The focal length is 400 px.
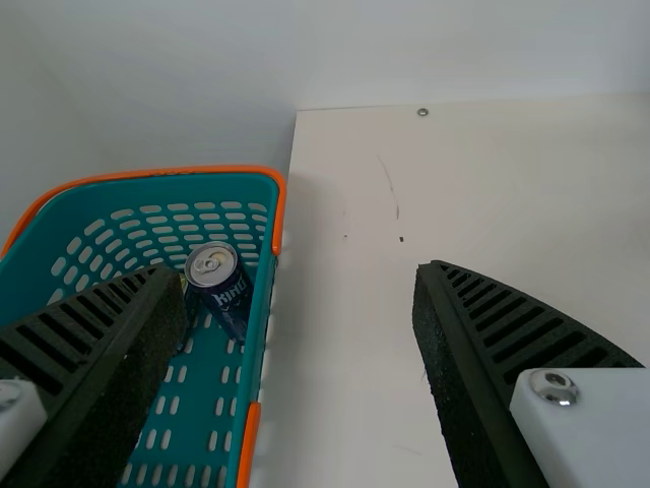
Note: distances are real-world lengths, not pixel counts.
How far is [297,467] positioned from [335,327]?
116 millimetres

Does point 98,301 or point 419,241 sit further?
point 419,241

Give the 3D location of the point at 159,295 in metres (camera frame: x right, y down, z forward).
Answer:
(-0.042, 0.015, 0.101)

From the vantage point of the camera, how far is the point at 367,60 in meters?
0.491

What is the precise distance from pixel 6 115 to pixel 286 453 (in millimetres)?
506

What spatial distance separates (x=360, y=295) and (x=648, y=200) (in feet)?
1.040

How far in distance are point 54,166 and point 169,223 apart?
19.6cm

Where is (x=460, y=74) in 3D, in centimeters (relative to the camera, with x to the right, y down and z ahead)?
(17.1, -20.6, 49.8)

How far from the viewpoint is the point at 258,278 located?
0.325 meters

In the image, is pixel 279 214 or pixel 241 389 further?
pixel 279 214

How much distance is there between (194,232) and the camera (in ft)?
1.690

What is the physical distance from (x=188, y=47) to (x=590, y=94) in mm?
518

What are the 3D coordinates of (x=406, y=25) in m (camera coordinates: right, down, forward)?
(0.095, -0.245, 0.456)

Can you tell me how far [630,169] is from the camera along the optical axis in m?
0.432

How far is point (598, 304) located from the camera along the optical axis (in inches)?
13.70

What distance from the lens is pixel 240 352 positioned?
50.6cm

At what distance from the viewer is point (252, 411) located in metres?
0.263

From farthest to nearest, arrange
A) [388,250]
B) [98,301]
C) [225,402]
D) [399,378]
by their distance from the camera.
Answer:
[225,402] > [388,250] > [399,378] > [98,301]

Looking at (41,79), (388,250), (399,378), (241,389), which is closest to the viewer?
(241,389)

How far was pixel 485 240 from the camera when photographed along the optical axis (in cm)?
39.8

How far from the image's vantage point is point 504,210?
0.417 meters

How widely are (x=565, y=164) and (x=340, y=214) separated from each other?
0.858ft

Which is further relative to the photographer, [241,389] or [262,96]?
[262,96]
